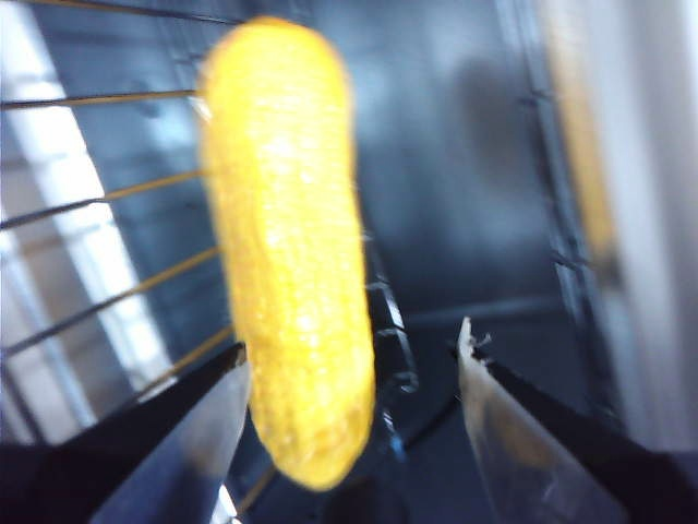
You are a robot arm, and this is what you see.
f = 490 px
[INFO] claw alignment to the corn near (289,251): Left 2 centimetres and up 3 centimetres
